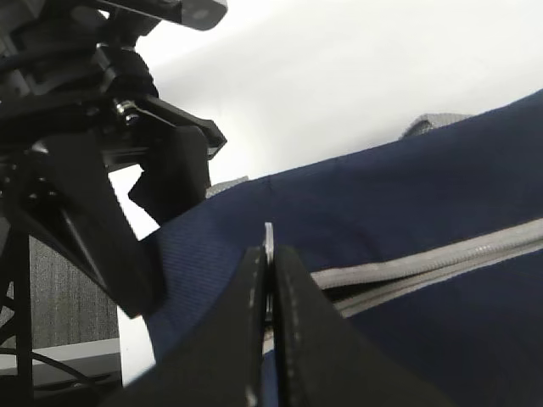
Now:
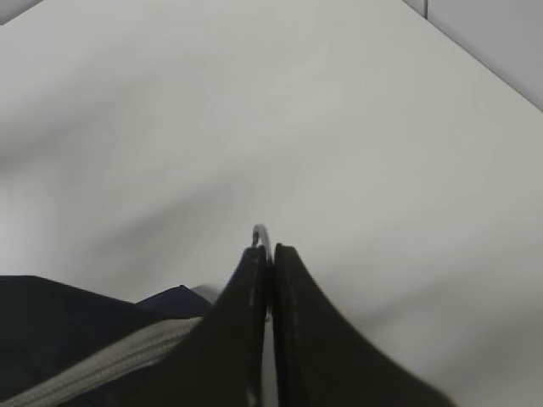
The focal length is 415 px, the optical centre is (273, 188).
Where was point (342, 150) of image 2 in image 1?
out of view
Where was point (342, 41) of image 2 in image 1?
out of view
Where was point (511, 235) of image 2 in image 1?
out of view
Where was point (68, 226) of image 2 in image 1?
[279, 146]
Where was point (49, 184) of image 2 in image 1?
[256, 109]
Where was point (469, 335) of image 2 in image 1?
out of view
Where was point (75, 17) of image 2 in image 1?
out of view
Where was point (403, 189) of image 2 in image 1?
out of view
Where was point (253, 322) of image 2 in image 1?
on the gripper
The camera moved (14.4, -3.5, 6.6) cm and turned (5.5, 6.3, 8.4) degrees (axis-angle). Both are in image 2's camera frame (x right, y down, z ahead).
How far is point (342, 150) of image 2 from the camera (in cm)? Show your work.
In image 1: out of view, so can't triangulate
Estimated depth ≈ 34.4 cm
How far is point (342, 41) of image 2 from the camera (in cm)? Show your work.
In image 1: out of view, so can't triangulate
Estimated depth ≈ 40.8 cm
